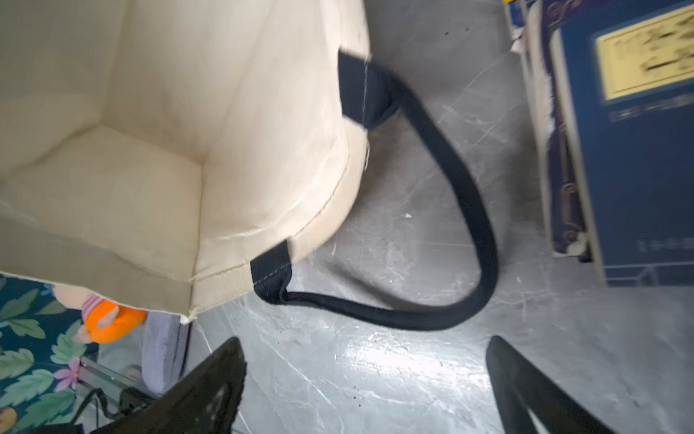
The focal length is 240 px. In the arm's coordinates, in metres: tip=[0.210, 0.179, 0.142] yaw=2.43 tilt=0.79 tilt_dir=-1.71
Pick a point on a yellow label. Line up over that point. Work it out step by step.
Yellow label: pixel (644, 53)
Spot straight below the gripper: (433, 299)
Error right in the picture ~ 0.122 m
Error up in the picture ~ 0.128 m
Picture right, in the arm's axes = (cos(yaw), sin(yaw)) = (cos(2.43), sin(2.43)) = (-0.757, 0.653)
Picture up, in the arm's axes = (-sin(yaw), cos(yaw)) = (-0.653, -0.757)
Move = error right * picture right + error up * picture up = 0.122 * (-0.757, 0.653) + 0.128 * (-0.653, -0.757) = (-0.176, -0.017) m
Target = tip + move = (0.210, 0.179) + (-0.176, -0.017) = (0.034, 0.162) m
Length of the move = sqrt((-0.176)**2 + (-0.017)**2) = 0.177 m
Already lined up (within 0.02 m)? 0.177 >= 0.02, so no
